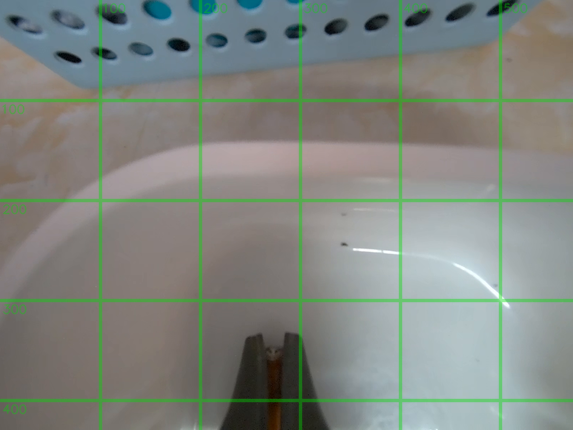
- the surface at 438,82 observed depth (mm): 104
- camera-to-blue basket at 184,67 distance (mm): 101
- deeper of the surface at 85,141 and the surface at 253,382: surface at 85,141
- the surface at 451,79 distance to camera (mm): 104
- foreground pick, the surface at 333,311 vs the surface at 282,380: surface at 282,380
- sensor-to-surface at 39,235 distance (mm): 99
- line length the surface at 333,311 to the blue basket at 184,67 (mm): 114
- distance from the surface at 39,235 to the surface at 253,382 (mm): 110
